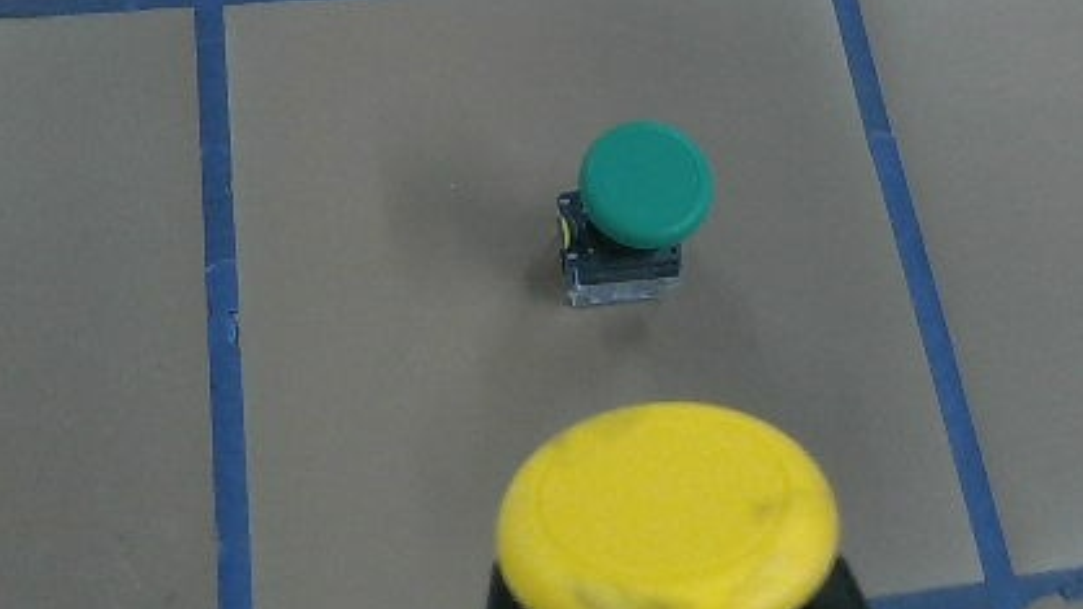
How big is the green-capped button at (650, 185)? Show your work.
True span ≈ 3.7 cm
Endpoints: (581, 185), (711, 185)
Span in pixels = 711 − 581 = 130 px
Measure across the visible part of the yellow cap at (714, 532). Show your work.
True span ≈ 4.1 cm
Endpoints: (498, 532), (835, 532)
Span in pixels = 835 − 498 = 337 px
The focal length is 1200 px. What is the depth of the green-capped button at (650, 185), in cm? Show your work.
Distance from the camera = focal length × true span ÷ span in pixels = 1200 × 3.7 ÷ 130 = 34.2 cm
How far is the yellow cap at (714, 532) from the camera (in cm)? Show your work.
Distance from the camera = focal length × true span ÷ span in pixels = 1200 × 4.1 ÷ 337 = 14.6 cm
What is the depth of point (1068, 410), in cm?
41.0
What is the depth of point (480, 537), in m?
0.376
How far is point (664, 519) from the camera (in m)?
0.145
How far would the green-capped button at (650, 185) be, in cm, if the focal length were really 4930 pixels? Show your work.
Distance from the camera = focal length × true span ÷ span in pixels = 4930 × 3.7 ÷ 130 = 140.3 cm
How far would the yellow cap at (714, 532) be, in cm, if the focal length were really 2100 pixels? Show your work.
Distance from the camera = focal length × true span ÷ span in pixels = 2100 × 4.1 ÷ 337 = 25.5 cm
